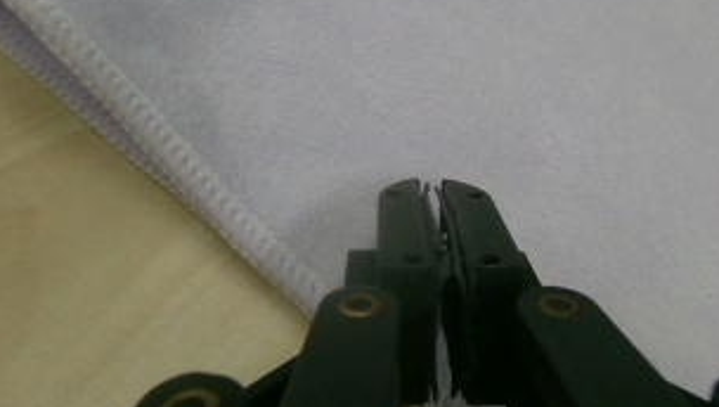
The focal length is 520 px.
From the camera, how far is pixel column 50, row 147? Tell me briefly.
The distance from the camera to pixel column 50, row 147 is 11.4 cm.
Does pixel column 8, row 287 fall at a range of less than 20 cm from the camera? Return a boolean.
true
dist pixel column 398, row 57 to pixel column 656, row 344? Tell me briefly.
From pixel column 398, row 57 to pixel column 656, row 344 it is 9.1 cm.
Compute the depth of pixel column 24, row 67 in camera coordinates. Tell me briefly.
Relative to the camera, pixel column 24, row 67 sits at a depth of 10.7 cm.
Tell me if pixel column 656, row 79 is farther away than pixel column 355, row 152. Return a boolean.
true
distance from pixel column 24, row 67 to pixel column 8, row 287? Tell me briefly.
Pixel column 8, row 287 lies at a distance from pixel column 24, row 67 of about 4.5 cm.
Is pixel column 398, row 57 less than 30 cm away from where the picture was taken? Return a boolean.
true
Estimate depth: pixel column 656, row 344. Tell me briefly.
The estimated depth of pixel column 656, row 344 from the camera is 11.2 cm.
